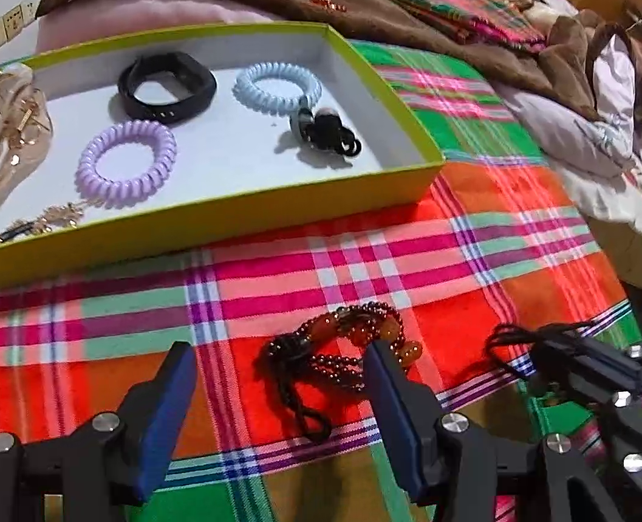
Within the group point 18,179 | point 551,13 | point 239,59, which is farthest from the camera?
point 551,13

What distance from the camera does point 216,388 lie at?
128mm

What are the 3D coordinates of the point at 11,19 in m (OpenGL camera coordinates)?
(-0.900, 0.733, -0.641)

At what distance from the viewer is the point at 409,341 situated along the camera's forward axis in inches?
6.02

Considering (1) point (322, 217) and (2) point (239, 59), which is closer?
(1) point (322, 217)

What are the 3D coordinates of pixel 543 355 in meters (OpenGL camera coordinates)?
(0.096, -0.040, -0.136)

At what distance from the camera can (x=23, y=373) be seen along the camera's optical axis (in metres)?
0.107

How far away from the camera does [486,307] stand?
177 millimetres

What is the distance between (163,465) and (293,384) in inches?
2.40

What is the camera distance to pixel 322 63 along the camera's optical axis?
250 mm

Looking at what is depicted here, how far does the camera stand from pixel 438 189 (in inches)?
8.37

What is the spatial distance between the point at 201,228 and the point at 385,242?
8.8cm

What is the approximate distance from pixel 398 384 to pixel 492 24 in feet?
2.211

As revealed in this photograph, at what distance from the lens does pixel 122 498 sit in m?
0.059

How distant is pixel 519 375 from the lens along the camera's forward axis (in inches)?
6.35

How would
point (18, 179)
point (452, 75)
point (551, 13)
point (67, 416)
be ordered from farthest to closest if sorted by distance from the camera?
point (551, 13), point (452, 75), point (18, 179), point (67, 416)

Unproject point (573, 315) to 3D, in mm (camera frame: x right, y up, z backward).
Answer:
(156, -34, -190)

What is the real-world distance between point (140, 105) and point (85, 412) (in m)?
0.157

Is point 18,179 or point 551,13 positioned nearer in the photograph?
point 18,179

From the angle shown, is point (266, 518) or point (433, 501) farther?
point (266, 518)

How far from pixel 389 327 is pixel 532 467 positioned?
8.9cm

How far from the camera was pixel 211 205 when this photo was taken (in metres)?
0.134

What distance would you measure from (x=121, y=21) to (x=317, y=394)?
0.425 meters
